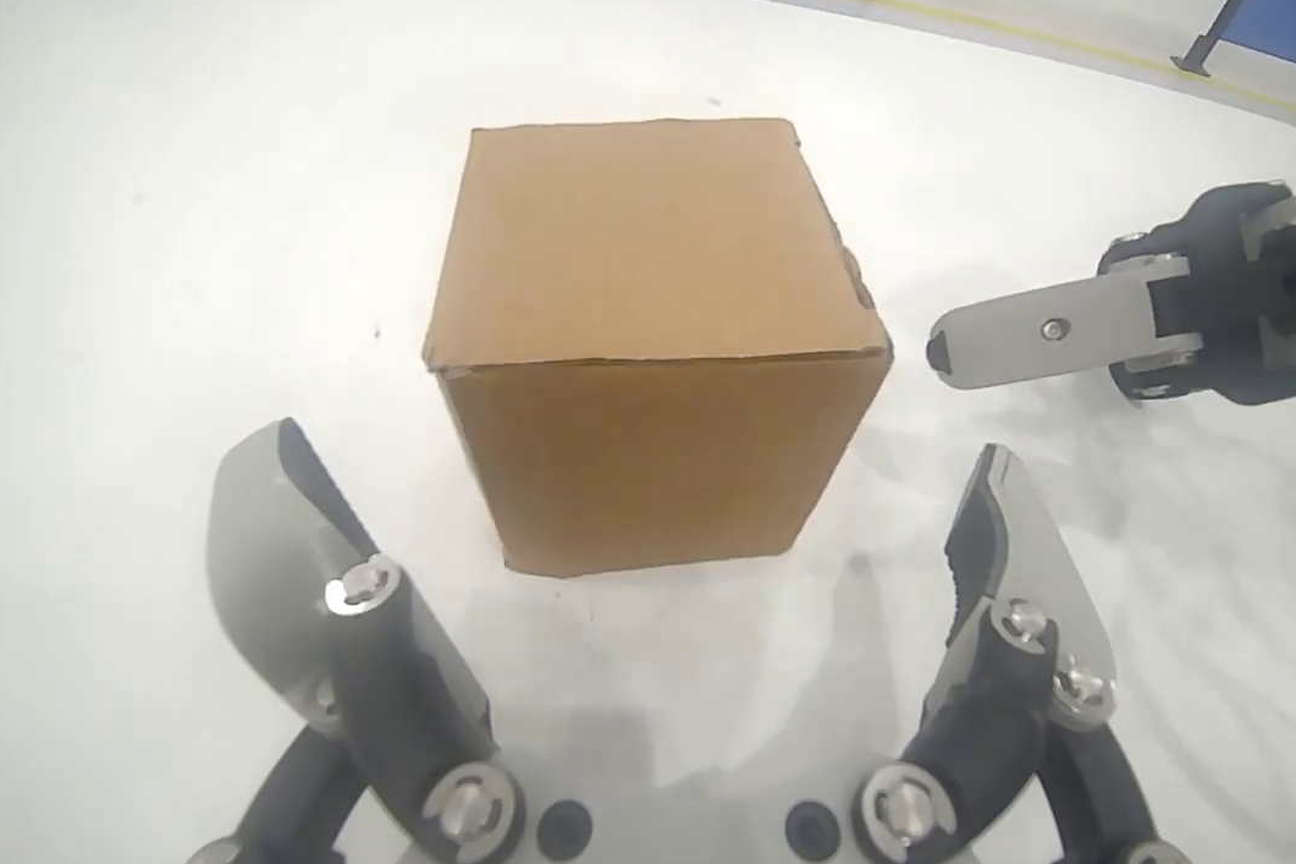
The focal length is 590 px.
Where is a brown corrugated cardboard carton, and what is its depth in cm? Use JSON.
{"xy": [656, 344], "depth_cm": 10.0}
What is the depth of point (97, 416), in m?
0.17
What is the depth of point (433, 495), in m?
0.17
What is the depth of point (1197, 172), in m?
0.35
